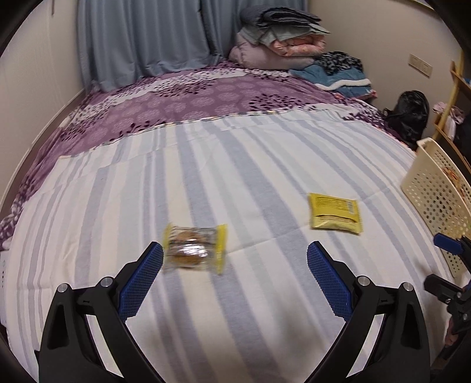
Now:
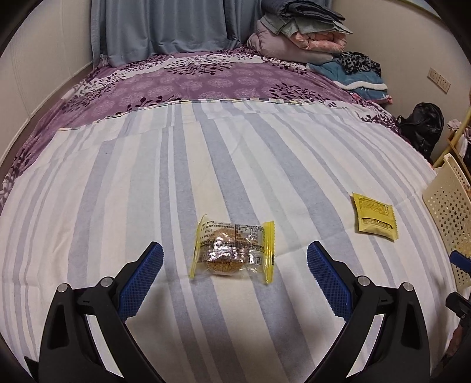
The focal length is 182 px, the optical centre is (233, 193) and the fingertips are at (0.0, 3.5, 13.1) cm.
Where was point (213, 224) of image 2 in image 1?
[177, 228]
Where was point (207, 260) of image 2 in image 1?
[171, 254]
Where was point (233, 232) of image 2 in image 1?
[191, 233]
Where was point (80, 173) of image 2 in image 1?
[81, 196]
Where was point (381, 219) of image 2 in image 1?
[340, 214]
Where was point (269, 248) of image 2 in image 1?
[221, 246]
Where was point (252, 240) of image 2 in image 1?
[206, 239]
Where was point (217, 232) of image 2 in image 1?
[180, 234]
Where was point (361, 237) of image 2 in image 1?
[317, 233]
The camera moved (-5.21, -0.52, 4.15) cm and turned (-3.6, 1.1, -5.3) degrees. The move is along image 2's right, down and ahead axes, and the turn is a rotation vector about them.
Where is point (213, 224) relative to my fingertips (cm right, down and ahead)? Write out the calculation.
In image 1: (177, 228)
Lens distortion: too large to triangulate
Depth ≈ 14.6 cm
Right of the camera = (x − centre x) × depth ÷ focal length = (213 − 233) × 14.6 ÷ 182 = -1.6 cm
Down from the camera = (y − centre y) × depth ÷ focal length = (224 − 193) × 14.6 ÷ 182 = 2.5 cm
Offset = (right, down, depth) − fingertips = (-1.6, 2.5, 14.6) − (0.0, 3.5, 13.1) = (-1.6, -1.0, 1.5) cm
Between the fingers? no
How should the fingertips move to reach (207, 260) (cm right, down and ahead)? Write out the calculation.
In image 1: (171, 254)
Lens distortion: too large to triangulate
Depth ≈ 12.9 cm
Right of the camera ≈ -1.9 cm
Down from the camera ≈ 5.0 cm
Offset = (right, down, depth) − fingertips = (-1.9, 5.0, 12.9) − (0.0, 3.5, 13.1) = (-1.9, 1.5, -0.2) cm
Between the fingers? maybe
